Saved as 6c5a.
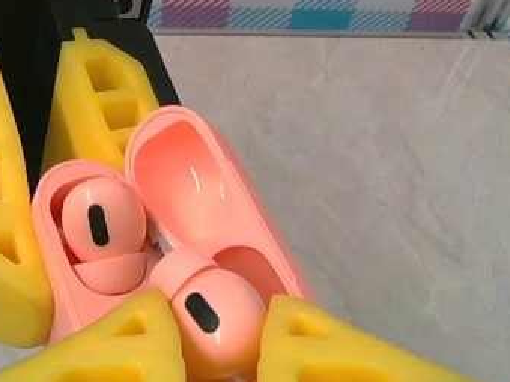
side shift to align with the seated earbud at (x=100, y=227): left: 21 mm
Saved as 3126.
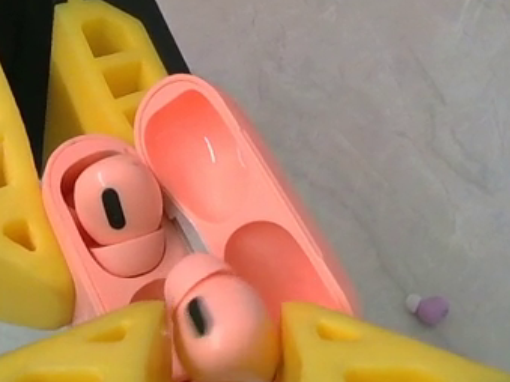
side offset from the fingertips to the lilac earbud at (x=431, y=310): right: 143 mm
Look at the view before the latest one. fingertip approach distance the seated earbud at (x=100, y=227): 15 mm
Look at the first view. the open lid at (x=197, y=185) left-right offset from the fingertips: left: 4 mm
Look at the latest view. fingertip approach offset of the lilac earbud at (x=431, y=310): 225 mm
